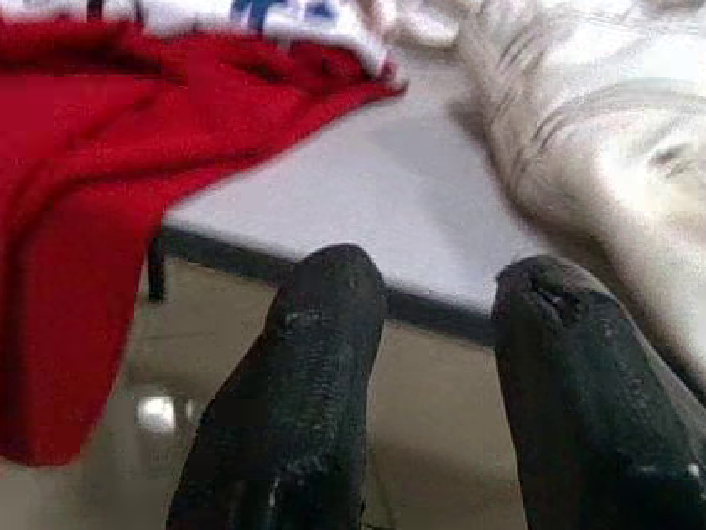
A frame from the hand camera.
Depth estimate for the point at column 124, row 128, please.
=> approx. 25 centimeters
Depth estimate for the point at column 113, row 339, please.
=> approx. 26 centimeters
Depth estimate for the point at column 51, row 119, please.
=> approx. 24 centimeters
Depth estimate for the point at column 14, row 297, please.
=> approx. 24 centimeters
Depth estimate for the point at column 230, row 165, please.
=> approx. 25 centimeters
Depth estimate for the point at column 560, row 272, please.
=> approx. 8 centimeters
